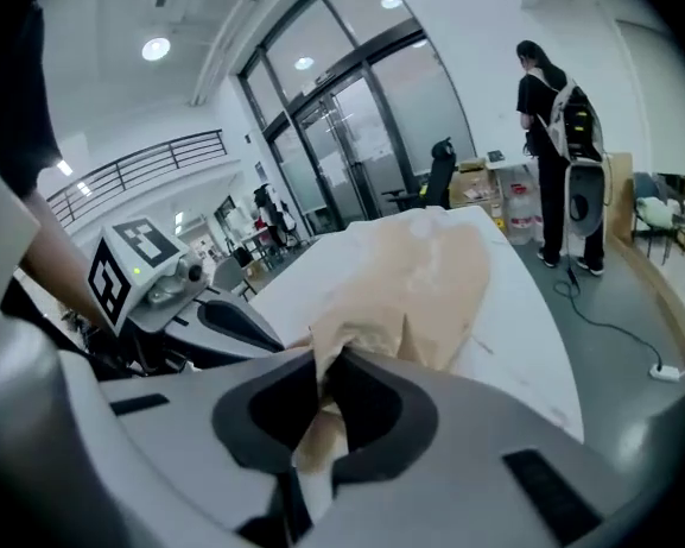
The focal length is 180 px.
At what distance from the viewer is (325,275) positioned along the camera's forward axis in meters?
0.49

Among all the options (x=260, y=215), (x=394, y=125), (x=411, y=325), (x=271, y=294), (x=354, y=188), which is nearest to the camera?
(x=411, y=325)

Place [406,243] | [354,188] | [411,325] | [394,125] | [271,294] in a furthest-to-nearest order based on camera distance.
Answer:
1. [354,188]
2. [394,125]
3. [271,294]
4. [406,243]
5. [411,325]

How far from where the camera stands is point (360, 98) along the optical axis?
189.5cm

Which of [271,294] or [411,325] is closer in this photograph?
[411,325]

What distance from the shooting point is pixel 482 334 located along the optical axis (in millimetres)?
187

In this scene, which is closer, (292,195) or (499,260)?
(499,260)

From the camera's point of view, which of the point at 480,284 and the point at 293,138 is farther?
the point at 293,138

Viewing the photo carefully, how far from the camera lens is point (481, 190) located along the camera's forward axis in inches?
54.88

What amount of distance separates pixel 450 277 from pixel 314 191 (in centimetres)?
359.5

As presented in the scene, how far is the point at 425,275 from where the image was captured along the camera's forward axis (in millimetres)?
321

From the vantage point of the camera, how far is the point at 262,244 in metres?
3.60

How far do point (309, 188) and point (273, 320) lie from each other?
3575mm

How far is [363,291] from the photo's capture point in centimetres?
36.1

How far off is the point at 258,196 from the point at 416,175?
3.05m

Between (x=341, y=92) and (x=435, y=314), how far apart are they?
3.27m

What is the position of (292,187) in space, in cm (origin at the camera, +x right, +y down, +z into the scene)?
(-110.3, -192.1, 362.3)

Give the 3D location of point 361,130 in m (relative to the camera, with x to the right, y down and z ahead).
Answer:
(0.308, -2.141, 2.211)

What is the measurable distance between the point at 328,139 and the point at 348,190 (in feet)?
3.13

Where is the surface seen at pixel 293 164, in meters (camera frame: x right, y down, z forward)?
(-0.996, -2.250, 3.237)

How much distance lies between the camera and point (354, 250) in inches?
22.04

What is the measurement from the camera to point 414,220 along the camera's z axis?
43.7 centimetres

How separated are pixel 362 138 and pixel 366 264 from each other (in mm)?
2735
